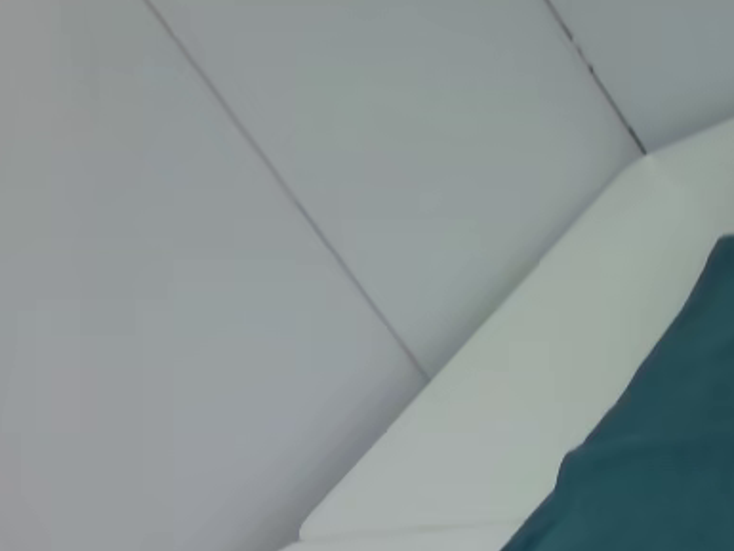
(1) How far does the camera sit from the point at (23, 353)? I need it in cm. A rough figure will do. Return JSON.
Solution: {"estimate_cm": 92}
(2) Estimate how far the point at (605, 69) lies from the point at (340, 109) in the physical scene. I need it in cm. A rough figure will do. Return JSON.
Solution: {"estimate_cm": 31}
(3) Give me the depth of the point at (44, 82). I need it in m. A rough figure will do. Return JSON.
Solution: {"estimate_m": 0.95}
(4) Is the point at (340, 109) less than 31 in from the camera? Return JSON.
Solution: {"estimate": false}
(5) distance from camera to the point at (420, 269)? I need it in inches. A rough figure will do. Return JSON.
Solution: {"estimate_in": 44}
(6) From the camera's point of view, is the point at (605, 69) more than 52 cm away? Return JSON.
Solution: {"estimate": true}
